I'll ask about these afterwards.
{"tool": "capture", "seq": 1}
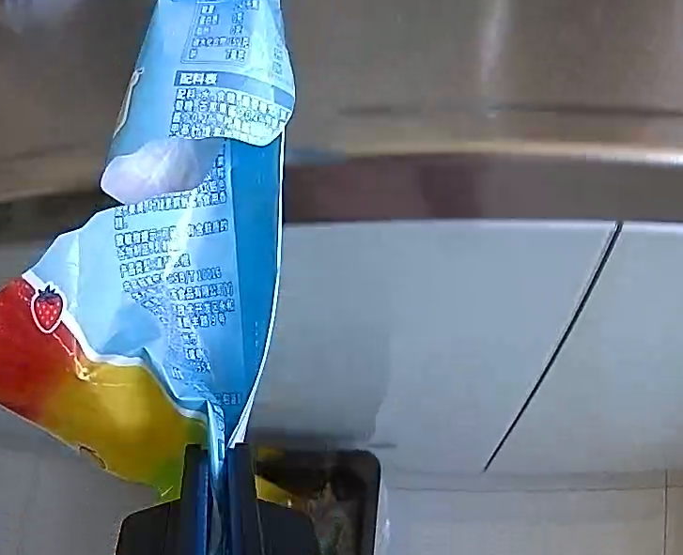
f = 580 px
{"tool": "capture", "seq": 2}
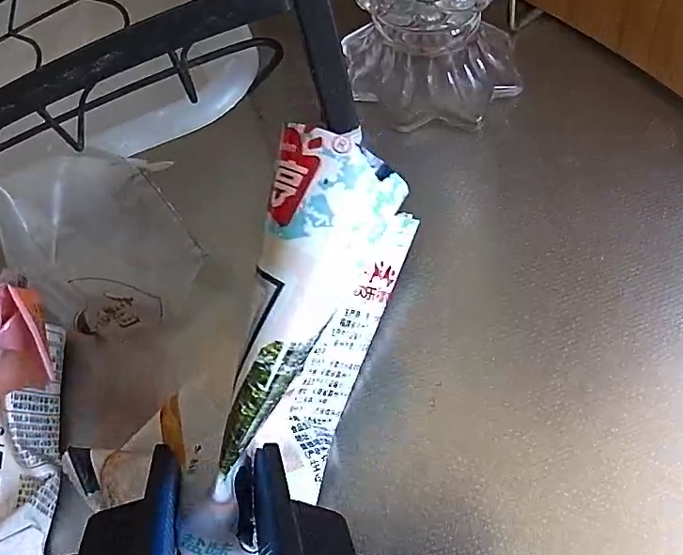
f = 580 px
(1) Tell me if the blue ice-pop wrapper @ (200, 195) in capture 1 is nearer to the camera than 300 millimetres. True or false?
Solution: True
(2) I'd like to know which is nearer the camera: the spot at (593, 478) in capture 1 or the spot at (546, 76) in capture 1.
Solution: The spot at (546, 76) in capture 1
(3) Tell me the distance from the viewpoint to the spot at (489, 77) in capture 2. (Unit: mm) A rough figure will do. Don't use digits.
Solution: One hundred eighty-five millimetres
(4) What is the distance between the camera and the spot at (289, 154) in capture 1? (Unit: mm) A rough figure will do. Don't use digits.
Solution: One hundred eighty-six millimetres
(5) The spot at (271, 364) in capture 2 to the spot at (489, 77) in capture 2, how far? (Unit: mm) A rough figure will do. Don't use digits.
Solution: One hundred thirty-one millimetres
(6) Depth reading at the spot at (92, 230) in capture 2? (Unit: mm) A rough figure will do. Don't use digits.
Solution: One hundred forty-eight millimetres
